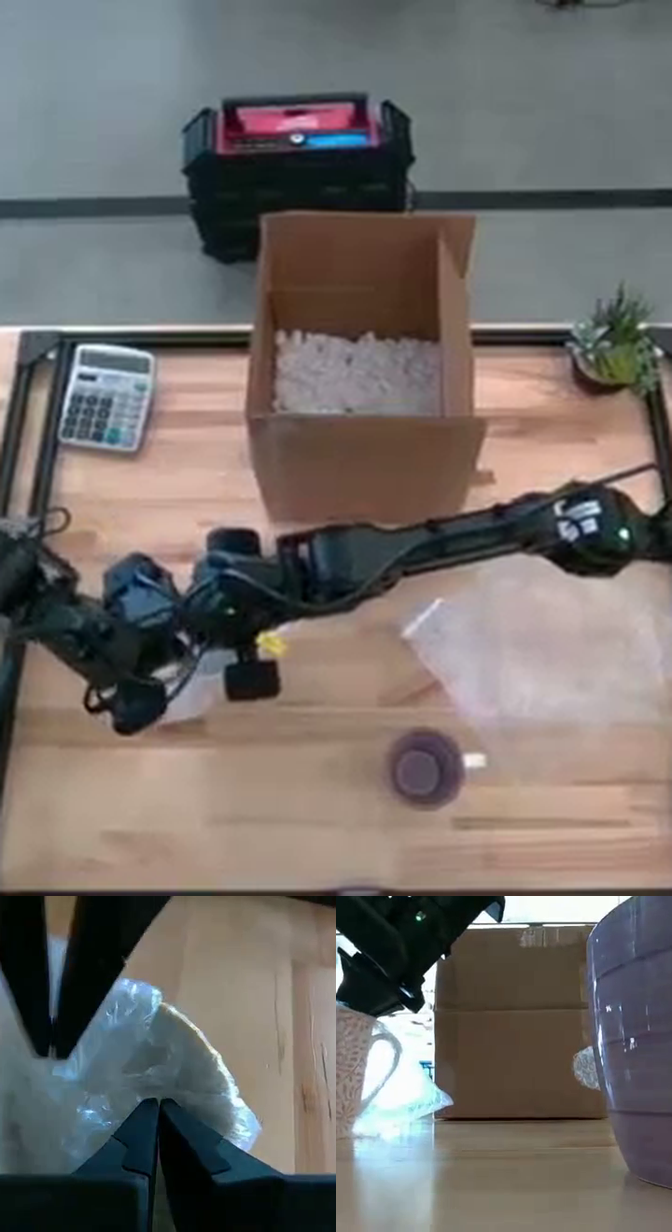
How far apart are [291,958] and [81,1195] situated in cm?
22.4

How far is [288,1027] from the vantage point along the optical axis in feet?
0.654

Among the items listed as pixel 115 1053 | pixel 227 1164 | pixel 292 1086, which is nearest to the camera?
pixel 227 1164

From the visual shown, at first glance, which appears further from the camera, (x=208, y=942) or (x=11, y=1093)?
(x=208, y=942)

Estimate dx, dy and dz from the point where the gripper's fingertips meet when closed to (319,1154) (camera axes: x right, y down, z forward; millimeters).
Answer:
(87, 33, 70)

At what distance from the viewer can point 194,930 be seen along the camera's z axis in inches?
8.24

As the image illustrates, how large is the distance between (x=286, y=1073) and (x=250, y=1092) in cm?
2.7

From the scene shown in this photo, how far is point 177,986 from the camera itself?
19.2 cm

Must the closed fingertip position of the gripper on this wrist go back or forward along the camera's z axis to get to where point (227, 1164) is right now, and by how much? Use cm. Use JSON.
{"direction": "back", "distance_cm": 4.7}

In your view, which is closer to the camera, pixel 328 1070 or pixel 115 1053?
pixel 115 1053

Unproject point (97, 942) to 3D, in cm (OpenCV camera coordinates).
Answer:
(-1.6, -2.7, 6.6)

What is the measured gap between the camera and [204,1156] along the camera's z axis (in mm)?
66

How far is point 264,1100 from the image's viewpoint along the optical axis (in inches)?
7.17

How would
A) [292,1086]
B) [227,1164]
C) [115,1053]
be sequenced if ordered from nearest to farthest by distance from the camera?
1. [227,1164]
2. [115,1053]
3. [292,1086]

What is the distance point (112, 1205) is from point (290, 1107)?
16.9 cm

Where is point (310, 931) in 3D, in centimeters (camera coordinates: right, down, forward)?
(10.2, -9.6, 22.9)

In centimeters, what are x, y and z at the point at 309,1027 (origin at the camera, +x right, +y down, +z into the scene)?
(9.0, -2.4, 20.3)

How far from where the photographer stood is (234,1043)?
7.42 inches

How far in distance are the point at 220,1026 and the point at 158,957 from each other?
0.200 ft

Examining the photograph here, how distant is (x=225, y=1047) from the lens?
0.613 feet

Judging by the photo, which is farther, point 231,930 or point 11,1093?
point 231,930

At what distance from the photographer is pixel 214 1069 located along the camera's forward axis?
0.370ft

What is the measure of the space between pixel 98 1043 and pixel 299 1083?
0.128m

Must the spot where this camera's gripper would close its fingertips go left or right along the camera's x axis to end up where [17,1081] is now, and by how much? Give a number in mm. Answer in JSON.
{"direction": "left", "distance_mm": 64}

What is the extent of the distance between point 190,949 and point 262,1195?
0.188m

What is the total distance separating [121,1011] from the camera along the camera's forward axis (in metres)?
0.124

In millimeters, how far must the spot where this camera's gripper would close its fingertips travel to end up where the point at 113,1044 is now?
37
